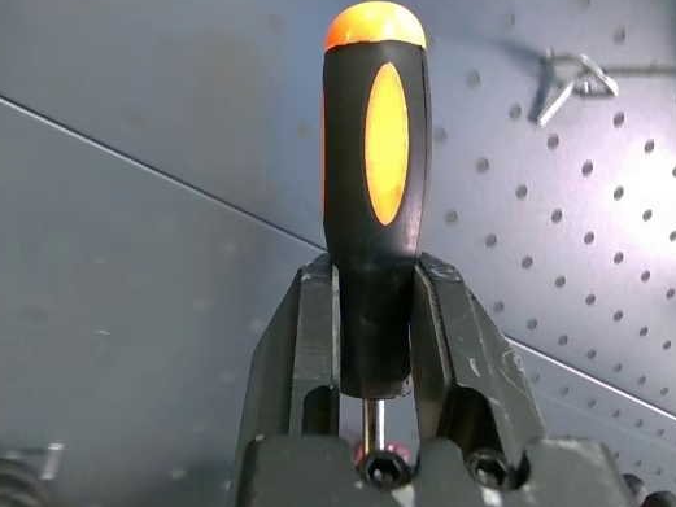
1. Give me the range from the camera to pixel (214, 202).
Close to 7 in.
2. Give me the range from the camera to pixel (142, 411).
Close to 8 in.
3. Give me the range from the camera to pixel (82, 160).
Close to 6 in.
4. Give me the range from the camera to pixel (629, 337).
Close to 11 in.
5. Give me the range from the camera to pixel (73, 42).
Close to 6 in.
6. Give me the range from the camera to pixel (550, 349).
Close to 10 in.
